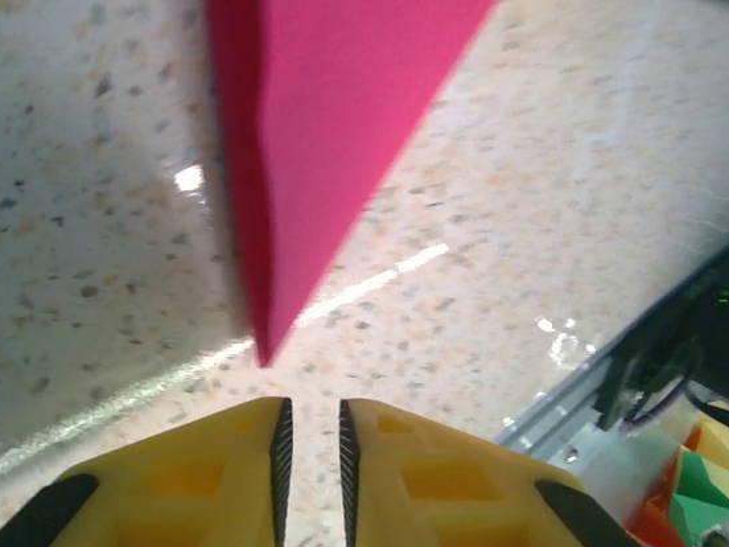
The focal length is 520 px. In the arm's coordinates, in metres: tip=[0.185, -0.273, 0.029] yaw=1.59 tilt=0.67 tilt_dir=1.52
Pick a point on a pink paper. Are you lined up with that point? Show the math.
Pink paper: at (345, 15)
Going straight down, the gripper lands at: (255, 358)
Error right in the picture ~ 0.023 m
Error up in the picture ~ 0.065 m
Picture right, in the arm's axes = (cos(yaw), sin(yaw)) = (cos(1.59), sin(1.59)) = (-0.019, 1.000)
Picture up, in the arm's axes = (-sin(yaw), cos(yaw)) = (-1.000, -0.019)
Move = error right * picture right + error up * picture up = 0.023 * (-0.019, 1.000) + 0.065 * (-1.000, -0.019) = (-0.065, 0.022) m
Target = tip + move = (0.185, -0.273) + (-0.065, 0.022) = (0.120, -0.251) m
Length of the move = sqrt((-0.065)**2 + 0.022**2) = 0.069 m
Lined up (within 0.02 m)? 0.069 >= 0.02, so no
